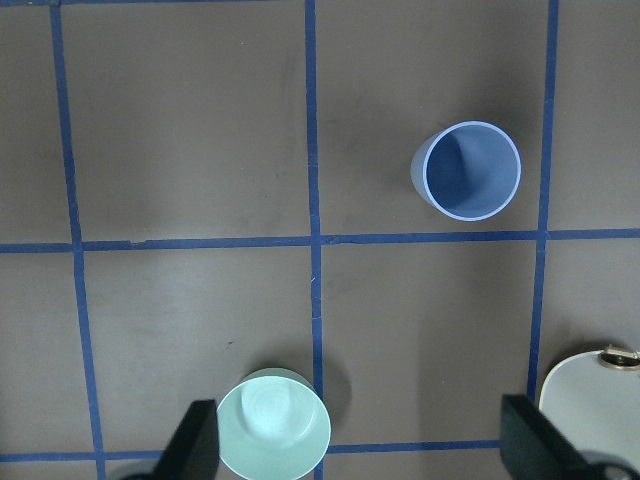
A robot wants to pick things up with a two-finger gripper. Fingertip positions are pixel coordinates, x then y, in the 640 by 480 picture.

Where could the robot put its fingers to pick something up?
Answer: [[454, 223], [467, 117]]

